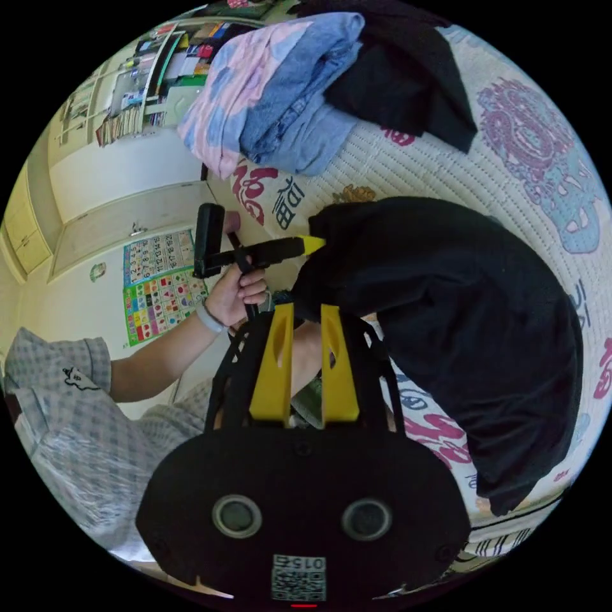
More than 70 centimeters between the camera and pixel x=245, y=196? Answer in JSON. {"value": false}
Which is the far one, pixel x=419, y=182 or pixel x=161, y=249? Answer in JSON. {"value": "pixel x=161, y=249"}
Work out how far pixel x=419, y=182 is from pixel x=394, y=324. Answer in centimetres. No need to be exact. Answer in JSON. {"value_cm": 14}
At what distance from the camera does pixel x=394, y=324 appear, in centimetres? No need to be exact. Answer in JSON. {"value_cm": 17}
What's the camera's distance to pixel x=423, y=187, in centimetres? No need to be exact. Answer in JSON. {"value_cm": 12}
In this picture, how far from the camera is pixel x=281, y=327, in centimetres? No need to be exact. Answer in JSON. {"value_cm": 10}
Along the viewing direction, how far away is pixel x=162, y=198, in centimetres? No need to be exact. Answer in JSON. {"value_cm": 132}
